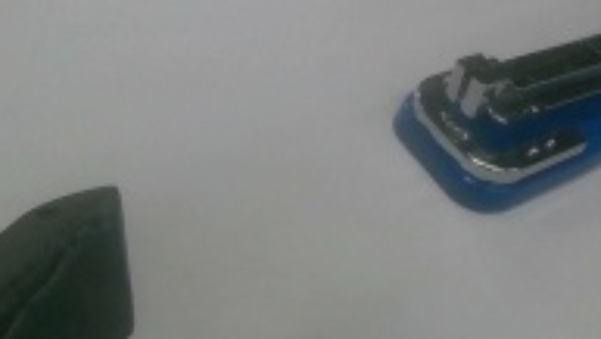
The spot at (238, 163) is how far from the camera, in metres?
=> 0.238
Tell me the distance from the camera to the spot at (26, 125). Give it in metres.
=> 0.244
Report the depth value at the spot at (104, 29). Give it in metres.
=> 0.284
How far is the spot at (596, 216) to the spot at (104, 29), in metres?
=> 0.206
Find out if the spot at (437, 188) is farther than 0.16 meters from the camera
Yes or no?
=> Yes
How far would I have to move to get from the spot at (294, 163) to the spot at (163, 85) in a straight line, in metres?
=> 0.063
